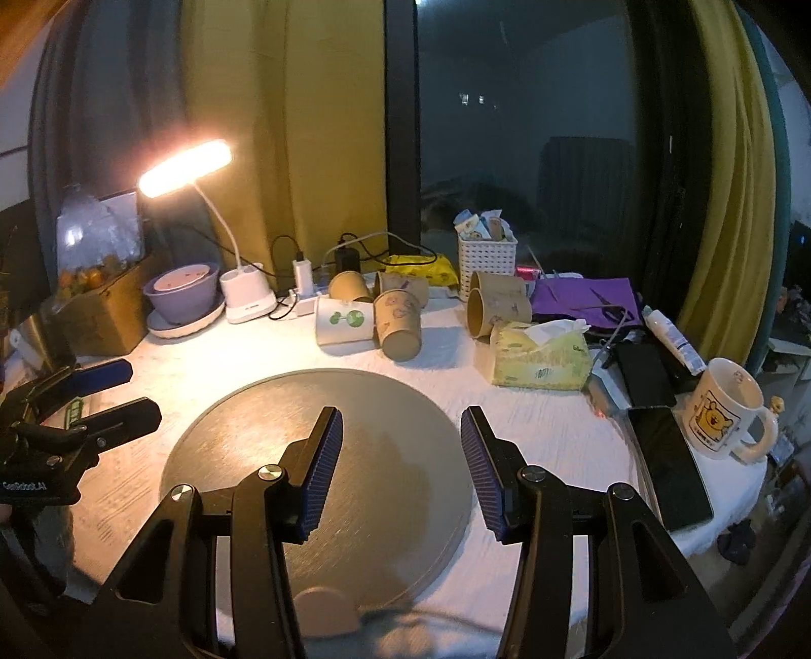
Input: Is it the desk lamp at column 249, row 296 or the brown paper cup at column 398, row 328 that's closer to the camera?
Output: The brown paper cup is nearer the lens.
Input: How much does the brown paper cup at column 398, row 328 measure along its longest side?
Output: I'd guess 0.103 m.
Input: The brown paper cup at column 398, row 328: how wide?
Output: Somewhere near 0.059 m.
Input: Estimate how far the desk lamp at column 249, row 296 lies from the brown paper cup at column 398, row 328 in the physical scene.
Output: Just about 0.337 m.
